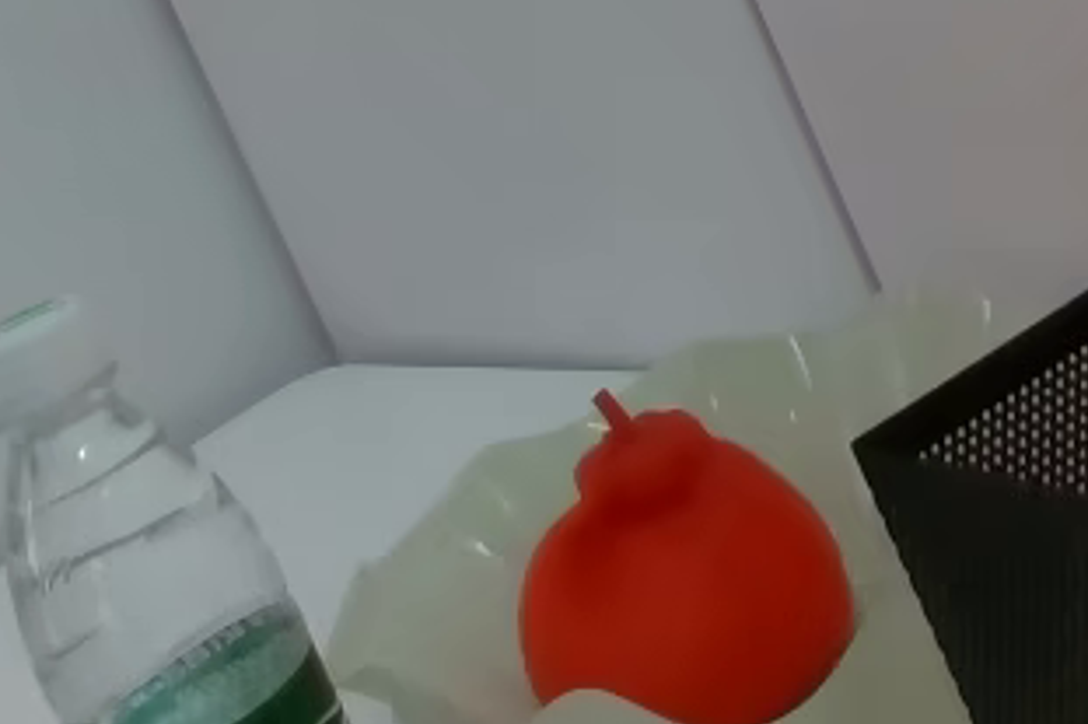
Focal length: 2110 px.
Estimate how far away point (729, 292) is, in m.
0.759
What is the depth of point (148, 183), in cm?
102.4
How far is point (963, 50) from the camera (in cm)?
61.6
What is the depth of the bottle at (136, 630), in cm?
47.4
